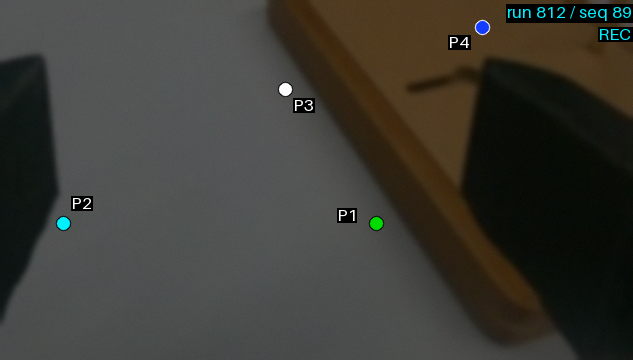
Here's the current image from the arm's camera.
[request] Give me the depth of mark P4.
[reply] 26.0cm
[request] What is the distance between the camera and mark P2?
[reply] 19.2cm
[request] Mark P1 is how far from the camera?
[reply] 21.1cm
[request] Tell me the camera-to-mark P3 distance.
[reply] 25.1cm
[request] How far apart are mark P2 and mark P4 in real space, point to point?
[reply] 17.6cm
